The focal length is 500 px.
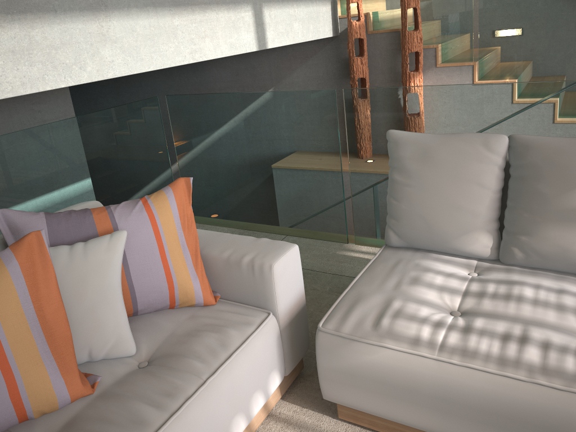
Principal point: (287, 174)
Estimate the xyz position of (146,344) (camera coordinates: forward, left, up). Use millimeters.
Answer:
(1673, 476, -573)

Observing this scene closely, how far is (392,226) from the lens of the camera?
2.11 m

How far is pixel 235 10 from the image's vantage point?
3432 millimetres

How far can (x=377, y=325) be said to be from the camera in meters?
1.61

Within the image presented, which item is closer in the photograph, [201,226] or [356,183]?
[356,183]

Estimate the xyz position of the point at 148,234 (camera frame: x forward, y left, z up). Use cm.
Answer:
(177, 49, -22)

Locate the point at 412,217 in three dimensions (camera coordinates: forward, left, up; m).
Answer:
(2.04, -0.51, -0.18)

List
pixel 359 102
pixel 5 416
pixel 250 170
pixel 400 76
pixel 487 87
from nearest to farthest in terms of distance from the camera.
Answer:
pixel 5 416, pixel 487 87, pixel 359 102, pixel 250 170, pixel 400 76

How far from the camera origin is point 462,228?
6.40ft

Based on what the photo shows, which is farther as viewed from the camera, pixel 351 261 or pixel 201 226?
pixel 201 226

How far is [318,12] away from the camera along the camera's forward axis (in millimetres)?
4473

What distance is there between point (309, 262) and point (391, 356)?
57.1 inches

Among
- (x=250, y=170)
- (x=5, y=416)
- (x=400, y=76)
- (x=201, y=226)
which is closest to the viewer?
(x=5, y=416)

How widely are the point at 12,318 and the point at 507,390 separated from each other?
1358 mm

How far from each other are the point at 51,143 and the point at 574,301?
267cm

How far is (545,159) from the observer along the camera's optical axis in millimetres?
1807

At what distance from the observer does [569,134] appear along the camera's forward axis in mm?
2334

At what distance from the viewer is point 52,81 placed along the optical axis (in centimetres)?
229

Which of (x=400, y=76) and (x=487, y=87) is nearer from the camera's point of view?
(x=487, y=87)

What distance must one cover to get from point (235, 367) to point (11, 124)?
10.3 feet

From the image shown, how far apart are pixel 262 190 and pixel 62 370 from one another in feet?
6.77

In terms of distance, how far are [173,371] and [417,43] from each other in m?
3.67

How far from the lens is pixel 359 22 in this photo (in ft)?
15.0
